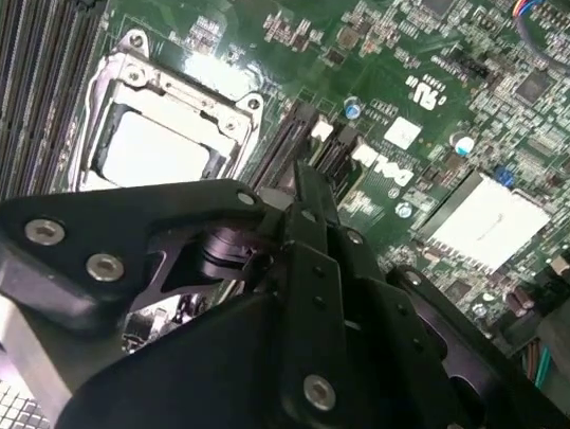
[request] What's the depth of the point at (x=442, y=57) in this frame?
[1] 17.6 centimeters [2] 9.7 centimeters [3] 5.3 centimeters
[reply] 1
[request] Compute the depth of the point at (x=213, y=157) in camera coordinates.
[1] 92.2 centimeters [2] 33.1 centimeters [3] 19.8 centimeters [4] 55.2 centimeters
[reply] 3
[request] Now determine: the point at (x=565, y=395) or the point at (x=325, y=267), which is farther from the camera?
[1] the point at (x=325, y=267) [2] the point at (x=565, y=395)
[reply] 2
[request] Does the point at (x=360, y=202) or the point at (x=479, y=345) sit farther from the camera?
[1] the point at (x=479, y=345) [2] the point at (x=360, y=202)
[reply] 2
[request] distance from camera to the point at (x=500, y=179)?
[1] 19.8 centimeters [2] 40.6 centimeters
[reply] 1
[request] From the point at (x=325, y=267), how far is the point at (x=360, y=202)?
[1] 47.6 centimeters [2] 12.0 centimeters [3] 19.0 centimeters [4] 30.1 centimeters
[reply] 2
